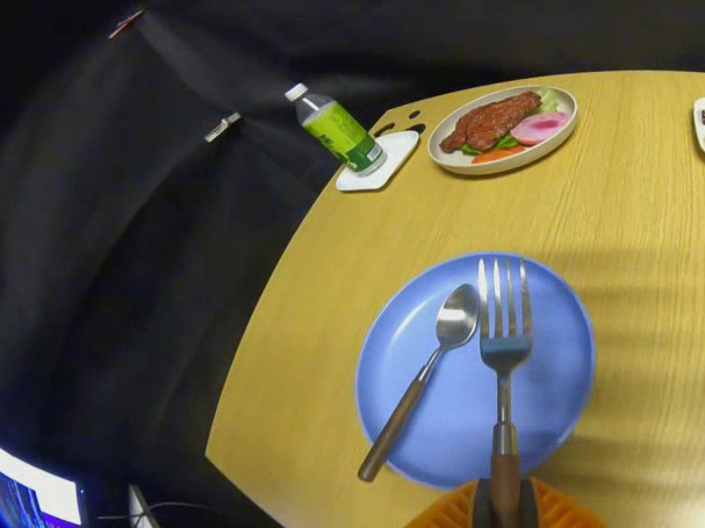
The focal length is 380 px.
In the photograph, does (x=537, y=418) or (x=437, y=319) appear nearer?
(x=537, y=418)

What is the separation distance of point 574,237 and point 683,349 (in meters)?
0.150

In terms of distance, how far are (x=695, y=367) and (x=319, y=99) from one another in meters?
0.579

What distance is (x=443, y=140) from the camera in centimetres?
49.9

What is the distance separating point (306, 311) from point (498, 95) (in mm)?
438

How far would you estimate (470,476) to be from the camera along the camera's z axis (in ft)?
0.709

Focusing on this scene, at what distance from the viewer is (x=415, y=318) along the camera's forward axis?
1.108 ft

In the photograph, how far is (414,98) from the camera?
761 millimetres

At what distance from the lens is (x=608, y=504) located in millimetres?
148

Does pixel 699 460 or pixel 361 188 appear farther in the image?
pixel 361 188

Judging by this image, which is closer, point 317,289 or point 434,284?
point 434,284

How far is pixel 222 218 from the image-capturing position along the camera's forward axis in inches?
35.19

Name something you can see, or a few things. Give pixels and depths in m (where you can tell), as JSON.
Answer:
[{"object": "laptop", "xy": [42, 515]}, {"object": "spoon", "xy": [422, 376], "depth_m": 0.283}, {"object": "green bottle", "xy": [337, 130], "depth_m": 0.541}, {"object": "blue plate", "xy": [559, 393], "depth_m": 0.210}, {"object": "fork", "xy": [504, 338]}]

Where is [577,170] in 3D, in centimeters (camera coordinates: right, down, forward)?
(21.7, -12.4, 33.6)

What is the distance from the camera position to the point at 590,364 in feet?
0.628

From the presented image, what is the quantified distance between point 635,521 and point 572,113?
491 mm

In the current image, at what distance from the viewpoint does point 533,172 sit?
0.374 metres

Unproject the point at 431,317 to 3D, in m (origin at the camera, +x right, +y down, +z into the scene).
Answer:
(0.069, 0.054, 0.328)
